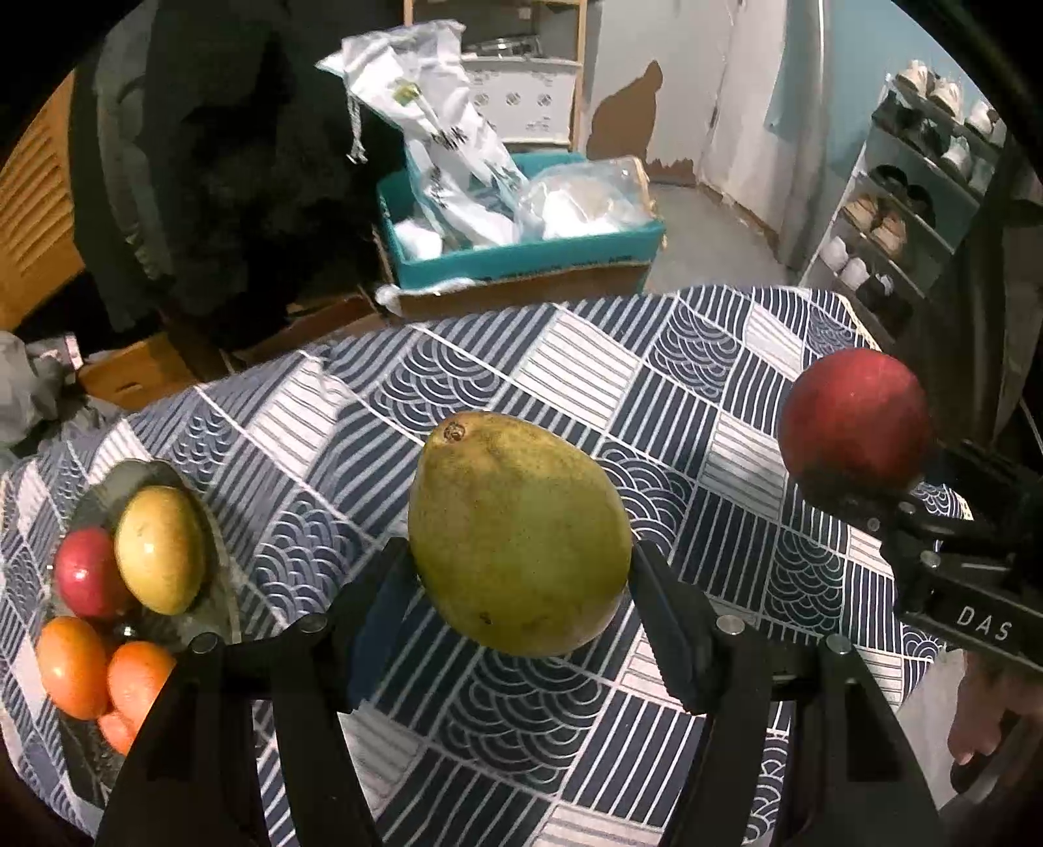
Prompt: How much is the width of the yellow-green mango at (515,531)? Tell me briefly.
Response: roughly 61 mm

Prompt: How far apart, point to point, are the patterned tablecloth at (587,365) and the teal box at (521,261)? Tell me briefly.
Response: I get 202 mm.

Prompt: Which is nearer in depth, the teal box at (521,261) or the apple at (854,417)? Tell me briefly.
Response: The apple, it seems.

Prompt: Find the distance between the apple at (854,417) and the yellow-green mango at (515,531). Tell me briefly.
Response: Somewhere around 124 mm.

Prompt: How far does the patterned tablecloth at (587,365) lie from the point of view of this shot? Tell me briefly.
Response: 287 mm from the camera.

